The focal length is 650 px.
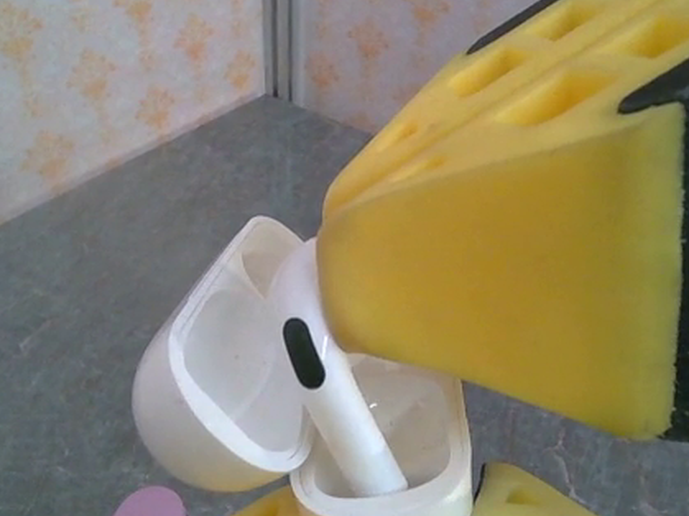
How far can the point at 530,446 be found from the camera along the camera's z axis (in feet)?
1.52

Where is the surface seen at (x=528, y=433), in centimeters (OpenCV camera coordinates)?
(13.8, 13.1, 47.3)

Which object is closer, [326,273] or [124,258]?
[326,273]

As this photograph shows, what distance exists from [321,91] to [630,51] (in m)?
0.85

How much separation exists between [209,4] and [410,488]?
780 mm

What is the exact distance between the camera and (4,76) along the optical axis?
1.971 feet

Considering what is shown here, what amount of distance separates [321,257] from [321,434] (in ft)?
0.07

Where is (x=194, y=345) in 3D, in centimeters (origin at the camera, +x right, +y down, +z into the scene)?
(-1.7, 1.0, 7.4)

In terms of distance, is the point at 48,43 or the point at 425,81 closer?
the point at 48,43

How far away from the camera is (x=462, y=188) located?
6.0 cm

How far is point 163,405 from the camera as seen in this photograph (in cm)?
6.7

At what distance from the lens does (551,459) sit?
455 mm

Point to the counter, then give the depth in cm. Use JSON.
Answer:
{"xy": [12, 375], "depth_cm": 49.2}

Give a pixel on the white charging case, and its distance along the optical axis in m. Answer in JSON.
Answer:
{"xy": [388, 511], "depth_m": 0.067}

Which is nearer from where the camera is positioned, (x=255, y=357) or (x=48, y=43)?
(x=255, y=357)

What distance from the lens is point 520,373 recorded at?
66 millimetres

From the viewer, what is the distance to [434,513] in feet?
0.22

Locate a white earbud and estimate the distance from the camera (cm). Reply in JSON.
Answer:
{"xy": [347, 431], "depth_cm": 7.1}

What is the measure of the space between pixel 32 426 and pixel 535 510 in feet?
1.51

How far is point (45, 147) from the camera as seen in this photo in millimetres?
661
